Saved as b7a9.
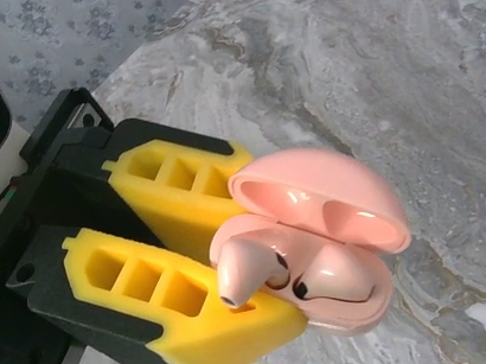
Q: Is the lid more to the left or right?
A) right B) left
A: A
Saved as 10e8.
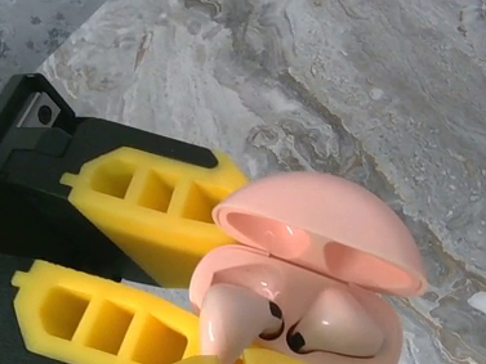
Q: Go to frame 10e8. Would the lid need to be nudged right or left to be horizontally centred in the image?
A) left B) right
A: A
